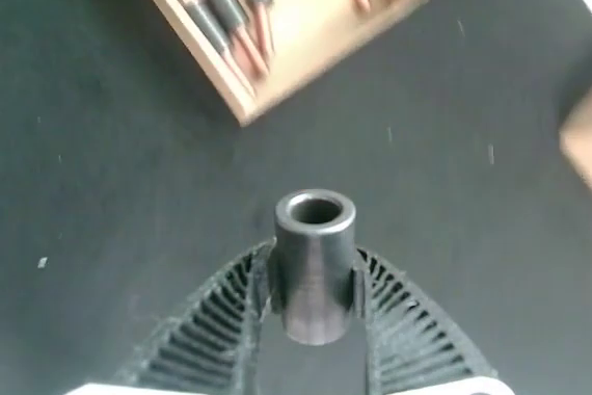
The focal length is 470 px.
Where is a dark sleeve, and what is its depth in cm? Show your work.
Position in the image: (314, 288)
Opposite edges: (311, 344), (317, 191)
Span in the image = sqrt((317 - 311)^2 + (344 - 191)^2) = 153 px
Actual span: about 4.2 cm
Depth = focal length * actual span / span in the image = 470 * 4.2 / 153 = 12.9 cm
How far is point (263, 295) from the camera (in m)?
0.12
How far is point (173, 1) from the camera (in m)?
0.26
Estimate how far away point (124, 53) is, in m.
0.29
